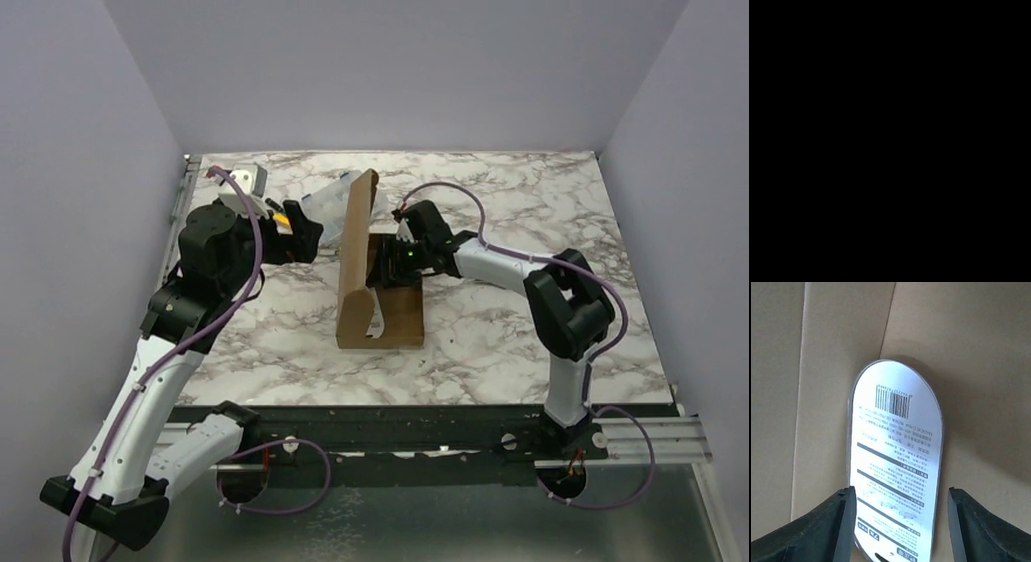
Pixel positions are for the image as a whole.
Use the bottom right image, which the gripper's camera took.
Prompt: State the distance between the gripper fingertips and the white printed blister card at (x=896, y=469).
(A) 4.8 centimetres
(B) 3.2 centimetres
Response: A

